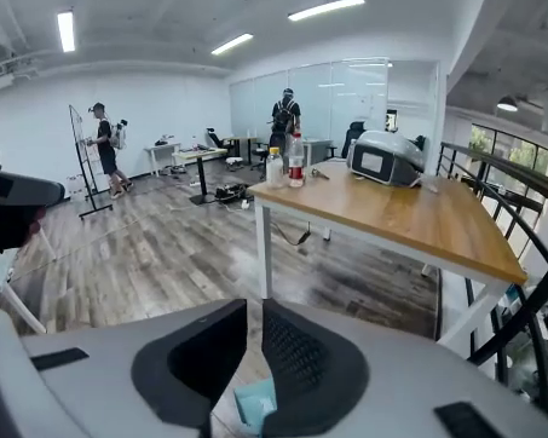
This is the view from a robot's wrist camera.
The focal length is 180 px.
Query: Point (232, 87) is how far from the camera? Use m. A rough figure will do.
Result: 4.9 m
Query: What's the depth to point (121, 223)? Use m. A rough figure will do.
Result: 2.0 m
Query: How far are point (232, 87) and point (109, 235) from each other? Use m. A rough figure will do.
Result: 5.5 m
